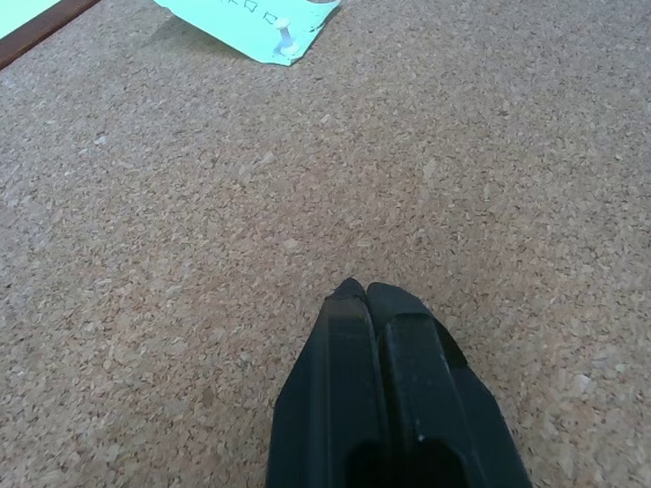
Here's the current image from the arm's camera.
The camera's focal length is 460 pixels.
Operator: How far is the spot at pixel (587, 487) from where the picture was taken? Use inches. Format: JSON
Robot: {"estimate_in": 3}
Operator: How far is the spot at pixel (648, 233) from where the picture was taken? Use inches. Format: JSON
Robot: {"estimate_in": 4}
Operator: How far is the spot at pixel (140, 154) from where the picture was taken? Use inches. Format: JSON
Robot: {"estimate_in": 6}
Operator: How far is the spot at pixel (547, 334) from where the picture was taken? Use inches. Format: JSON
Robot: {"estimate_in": 4}
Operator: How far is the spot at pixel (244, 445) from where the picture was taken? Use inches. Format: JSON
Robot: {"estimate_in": 4}
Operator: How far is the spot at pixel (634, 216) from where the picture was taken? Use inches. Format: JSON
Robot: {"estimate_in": 5}
